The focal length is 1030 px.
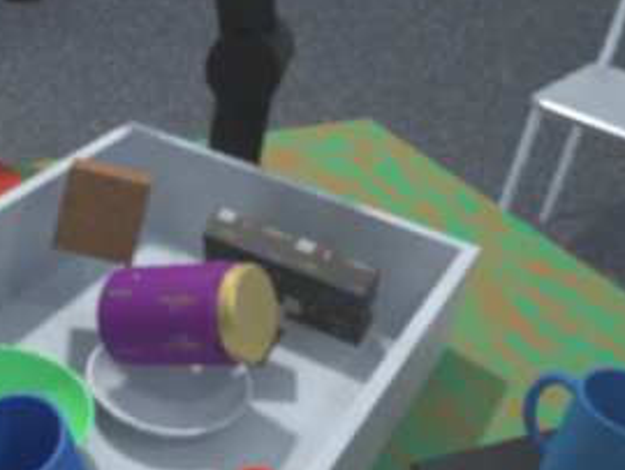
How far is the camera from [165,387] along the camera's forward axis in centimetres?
92.3

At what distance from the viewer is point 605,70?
2796 millimetres

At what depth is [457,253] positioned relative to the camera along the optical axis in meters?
1.027

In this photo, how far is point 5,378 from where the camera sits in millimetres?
846

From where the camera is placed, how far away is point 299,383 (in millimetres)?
978

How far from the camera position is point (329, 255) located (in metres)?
1.008

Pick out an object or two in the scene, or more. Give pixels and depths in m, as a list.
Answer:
- bowl [170,394]: 0.916 m
